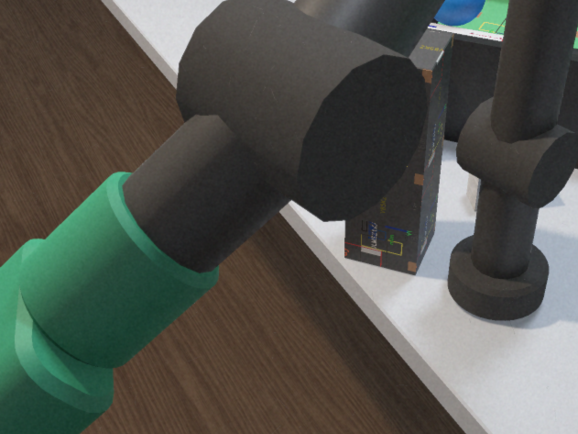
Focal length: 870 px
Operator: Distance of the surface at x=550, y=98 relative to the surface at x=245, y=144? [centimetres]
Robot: 37.6 centimetres
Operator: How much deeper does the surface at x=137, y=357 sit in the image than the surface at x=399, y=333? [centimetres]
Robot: 99.9 centimetres
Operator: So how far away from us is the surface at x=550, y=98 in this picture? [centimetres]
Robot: 61.5 centimetres
